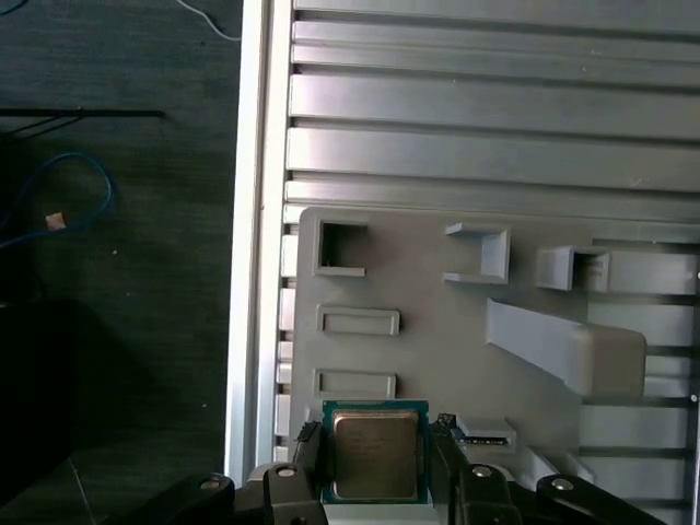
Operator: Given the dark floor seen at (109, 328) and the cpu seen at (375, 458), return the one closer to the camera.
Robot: The cpu.
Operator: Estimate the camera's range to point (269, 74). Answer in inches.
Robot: 12.7 inches.
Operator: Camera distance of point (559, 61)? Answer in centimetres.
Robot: 32.5 centimetres.
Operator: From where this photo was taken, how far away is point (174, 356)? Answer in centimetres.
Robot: 116.2 centimetres.
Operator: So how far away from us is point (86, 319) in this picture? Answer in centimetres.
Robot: 116.1 centimetres.
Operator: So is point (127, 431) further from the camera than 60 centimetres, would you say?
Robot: Yes.
